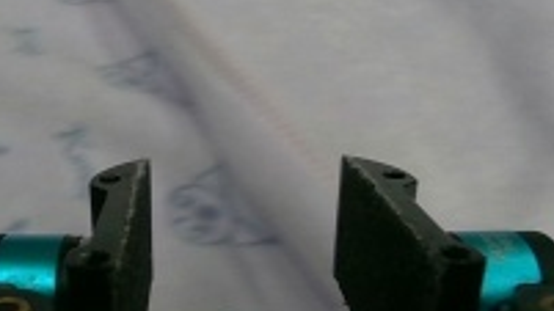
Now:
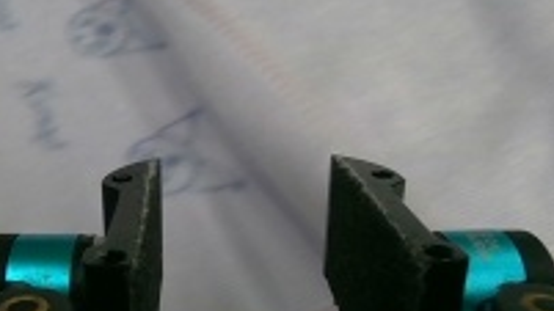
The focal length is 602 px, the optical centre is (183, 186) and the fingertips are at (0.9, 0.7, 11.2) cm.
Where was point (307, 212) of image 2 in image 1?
[324, 277]
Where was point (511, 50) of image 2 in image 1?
[533, 120]
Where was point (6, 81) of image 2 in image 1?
[38, 137]
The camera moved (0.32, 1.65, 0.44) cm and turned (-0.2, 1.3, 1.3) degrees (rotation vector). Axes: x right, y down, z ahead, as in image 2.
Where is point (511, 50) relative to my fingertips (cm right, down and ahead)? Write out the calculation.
Match in image 1: (533, 120)
Lens distortion: small
Corrected for the turn = (533, 120) rotated by (0.2, -1.3, -1.3) degrees = (514, 111)
Disparity in y = 111 − 50 = 61 px
Pixels from centre = 111 − 186 = -75 px
Depth = (focal length × move down − pixels from centre × move ahead) / disparity = (602 × 1.65 − (-75) × 0.44) / 61 = (993.3 − (-33)) / 61 = 1026.3 / 61 = 16.8 cm
Right of the camera = (x − centre x) × depth / focal length = (511 − 183) × 16.8 / 602 = 9.2 cm
Down from the camera = (y − centre y) × depth / focal length = (50 − 186) × 16.8 / 602 = -3.8 cm
Offset = (right, down, depth) − fingertips = (9.2, -3.8, 16.8) − (0.9, 0.7, 11.2) = (8.3, -4.5, 5.6) cm
Is that point where the fingertips would close? no
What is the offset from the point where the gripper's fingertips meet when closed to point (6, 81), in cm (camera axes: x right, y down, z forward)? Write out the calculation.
Match in image 1: (38, 137)
Lens distortion: small
Corrected for the turn = (38, 137) rotated by (0.2, -1.3, -1.3) degrees = (22, 138)
Disparity in y = 138 − 81 = 57 px
Pixels from centre = 138 − 186 = -48 px
Depth = (focal length × move down − pixels from centre × move ahead) / disparity = (602 × 1.65 − (-48) × 0.44) / 57 = (993.3 − (-21.12)) / 57 = 1014.42 / 57 = 17.8 cm
Right of the camera = (x − centre x) × depth / focal length = (6 − 183) × 17.8 / 602 = -5.2 cm
Down from the camera = (y − centre y) × depth / focal length = (81 − 186) × 17.8 / 602 = -3.1 cm
Offset = (right, down, depth) − fingertips = (-5.2, -3.1, 17.8) − (0.9, 0.7, 11.2) = (-6.1, -3.8, 6.6) cm
Is that point where the fingertips would close? no
